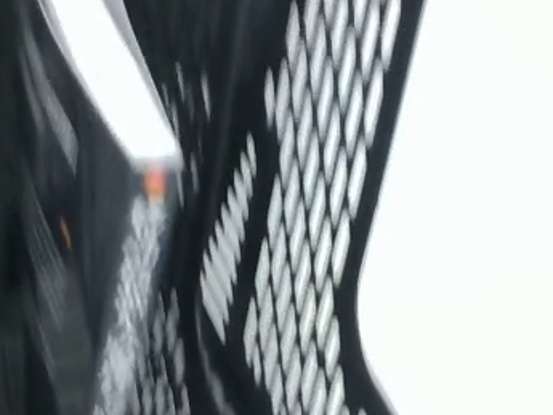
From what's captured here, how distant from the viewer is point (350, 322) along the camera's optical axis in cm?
47.1

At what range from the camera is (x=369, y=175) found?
1.471ft

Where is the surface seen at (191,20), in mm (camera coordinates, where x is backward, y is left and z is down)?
(-464, 40, -88)

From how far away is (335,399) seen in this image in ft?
1.583

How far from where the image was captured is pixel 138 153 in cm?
23.8

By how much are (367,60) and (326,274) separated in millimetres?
109

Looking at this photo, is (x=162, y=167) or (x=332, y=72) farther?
(x=332, y=72)

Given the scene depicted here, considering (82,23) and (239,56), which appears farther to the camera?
(239,56)

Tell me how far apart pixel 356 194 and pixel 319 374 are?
3.90 inches

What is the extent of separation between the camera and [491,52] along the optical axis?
0.584 meters

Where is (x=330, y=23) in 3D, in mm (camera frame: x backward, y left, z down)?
(-445, -25, -83)

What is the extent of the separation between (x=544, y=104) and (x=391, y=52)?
0.234 meters

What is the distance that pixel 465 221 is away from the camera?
0.664 m

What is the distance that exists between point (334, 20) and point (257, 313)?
16.5 centimetres

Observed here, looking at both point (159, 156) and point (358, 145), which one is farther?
point (358, 145)

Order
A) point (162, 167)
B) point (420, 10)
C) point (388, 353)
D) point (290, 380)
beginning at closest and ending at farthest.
point (162, 167) → point (420, 10) → point (290, 380) → point (388, 353)

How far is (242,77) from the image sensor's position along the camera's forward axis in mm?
475

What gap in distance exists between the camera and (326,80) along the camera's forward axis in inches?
17.90

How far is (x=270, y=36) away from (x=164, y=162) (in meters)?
0.236

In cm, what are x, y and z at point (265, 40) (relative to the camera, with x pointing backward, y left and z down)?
(-46.5, 0.5, -7.9)

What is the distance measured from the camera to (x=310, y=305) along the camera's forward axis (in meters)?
0.490

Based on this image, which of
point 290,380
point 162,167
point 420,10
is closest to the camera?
point 162,167
